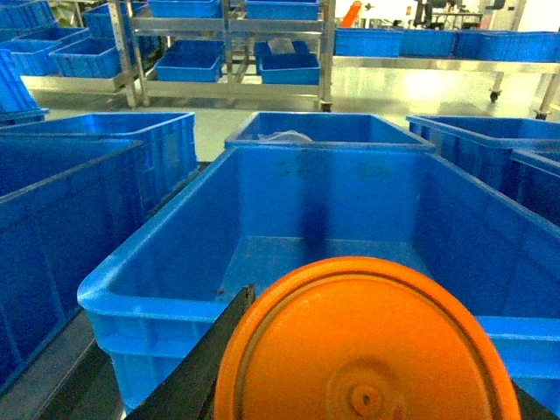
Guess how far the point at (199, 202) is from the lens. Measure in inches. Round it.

14 in

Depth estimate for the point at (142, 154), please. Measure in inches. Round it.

24 in

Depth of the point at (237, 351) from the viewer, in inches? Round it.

3 in

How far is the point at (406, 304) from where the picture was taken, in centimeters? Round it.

6 cm

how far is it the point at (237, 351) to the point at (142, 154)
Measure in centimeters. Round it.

60 cm

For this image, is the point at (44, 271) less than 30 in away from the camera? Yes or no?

Yes

